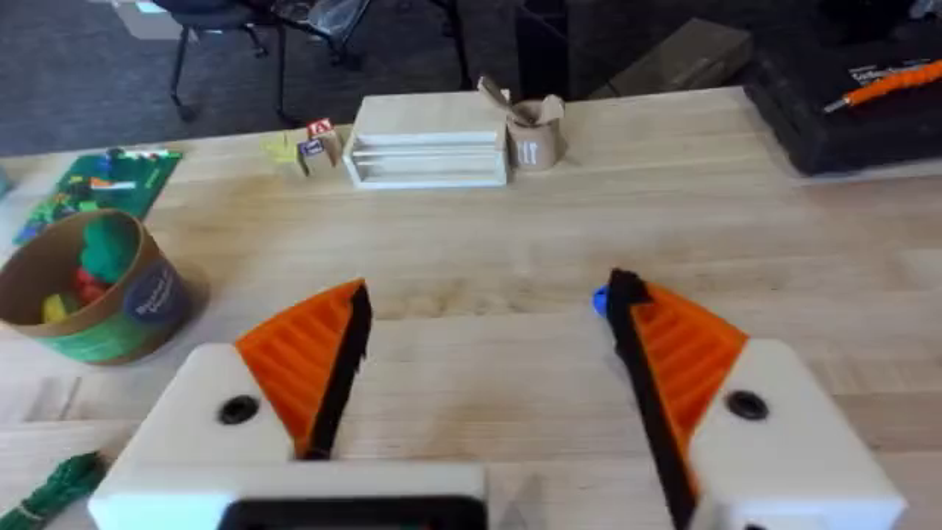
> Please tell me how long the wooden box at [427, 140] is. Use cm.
approximately 19.5 cm
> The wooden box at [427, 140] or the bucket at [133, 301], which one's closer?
the bucket
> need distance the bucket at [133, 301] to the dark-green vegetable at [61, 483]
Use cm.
approximately 16.0 cm
